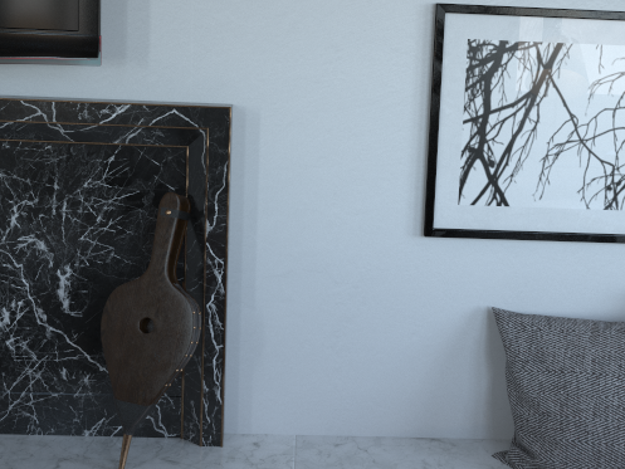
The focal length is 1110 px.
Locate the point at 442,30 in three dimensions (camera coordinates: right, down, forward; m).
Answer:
(0.28, -0.45, 2.41)

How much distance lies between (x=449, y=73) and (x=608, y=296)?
2.10ft

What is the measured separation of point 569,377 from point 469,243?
371 millimetres

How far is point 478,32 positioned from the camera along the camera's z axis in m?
2.41

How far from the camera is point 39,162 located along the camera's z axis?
8.04ft

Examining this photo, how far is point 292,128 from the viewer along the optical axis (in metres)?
2.47

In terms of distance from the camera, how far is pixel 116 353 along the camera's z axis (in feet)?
7.95

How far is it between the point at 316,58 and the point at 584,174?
0.66m

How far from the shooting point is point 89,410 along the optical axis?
8.45ft

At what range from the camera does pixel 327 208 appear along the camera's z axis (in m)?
2.51

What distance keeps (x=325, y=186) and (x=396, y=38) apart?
37 cm

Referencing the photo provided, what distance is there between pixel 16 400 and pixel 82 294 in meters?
0.29

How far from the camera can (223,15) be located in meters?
2.42

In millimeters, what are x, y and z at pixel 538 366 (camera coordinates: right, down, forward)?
(496, 289, 2439)

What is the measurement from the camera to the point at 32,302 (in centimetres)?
252

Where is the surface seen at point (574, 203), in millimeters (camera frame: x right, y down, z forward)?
(592, -71, 2494)

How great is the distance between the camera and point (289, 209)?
8.24 ft

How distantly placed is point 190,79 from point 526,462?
1113mm

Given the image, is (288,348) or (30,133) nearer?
(30,133)

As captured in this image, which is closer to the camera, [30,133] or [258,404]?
[30,133]
